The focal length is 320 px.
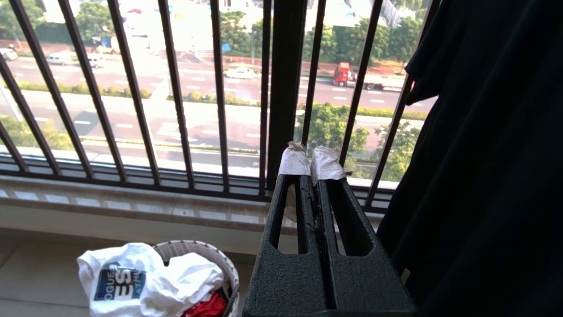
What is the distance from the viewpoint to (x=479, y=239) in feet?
1.426

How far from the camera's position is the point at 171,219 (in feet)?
3.721

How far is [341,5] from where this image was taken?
2.499 feet

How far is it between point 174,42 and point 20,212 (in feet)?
3.030

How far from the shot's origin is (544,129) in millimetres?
356

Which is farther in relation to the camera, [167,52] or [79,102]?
[79,102]

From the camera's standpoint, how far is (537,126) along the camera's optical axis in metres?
0.364

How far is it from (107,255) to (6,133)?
0.617m

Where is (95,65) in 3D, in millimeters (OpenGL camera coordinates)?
(-519, 258, -917)

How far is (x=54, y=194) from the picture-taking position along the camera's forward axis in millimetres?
1172

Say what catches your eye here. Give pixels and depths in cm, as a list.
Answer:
- garment (131,287): 79.7 cm
- laundry basket (205,251): 96.4 cm
- red cloth (196,316): 79.1 cm

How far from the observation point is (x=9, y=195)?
1.161 m

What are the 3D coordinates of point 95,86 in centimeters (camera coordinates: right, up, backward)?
(-53.9, 20.7, -95.0)

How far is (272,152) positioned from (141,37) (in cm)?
49.0

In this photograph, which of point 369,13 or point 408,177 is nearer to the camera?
point 408,177

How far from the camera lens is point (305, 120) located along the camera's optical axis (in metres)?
0.960

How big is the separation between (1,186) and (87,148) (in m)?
0.381
